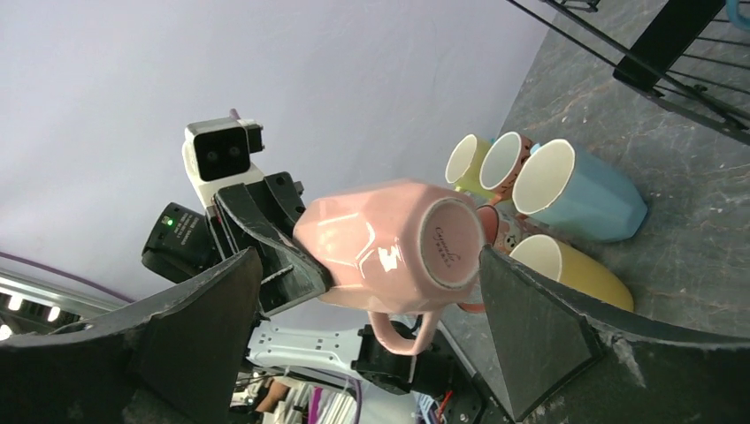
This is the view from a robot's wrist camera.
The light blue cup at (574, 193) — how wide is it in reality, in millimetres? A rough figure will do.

Approximately 74mm.

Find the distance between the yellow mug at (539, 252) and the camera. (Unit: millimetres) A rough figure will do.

Approximately 366mm.

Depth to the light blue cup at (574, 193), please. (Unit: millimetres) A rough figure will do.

Approximately 346mm.

